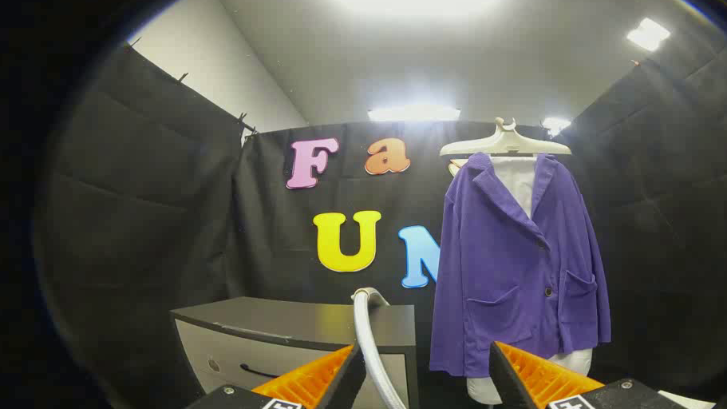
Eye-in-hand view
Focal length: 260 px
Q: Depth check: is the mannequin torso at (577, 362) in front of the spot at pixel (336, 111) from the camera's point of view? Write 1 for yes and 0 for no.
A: 1
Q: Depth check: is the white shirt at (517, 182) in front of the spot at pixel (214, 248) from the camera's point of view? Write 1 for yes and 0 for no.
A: 1
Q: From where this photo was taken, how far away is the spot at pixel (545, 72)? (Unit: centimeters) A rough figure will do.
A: Somewhere near 196 centimeters.
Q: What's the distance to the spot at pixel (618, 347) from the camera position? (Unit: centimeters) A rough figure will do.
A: Roughly 48 centimeters.
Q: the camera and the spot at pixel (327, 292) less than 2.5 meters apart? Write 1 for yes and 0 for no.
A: 1
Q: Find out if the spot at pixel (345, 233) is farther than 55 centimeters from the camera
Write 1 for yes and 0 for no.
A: 1
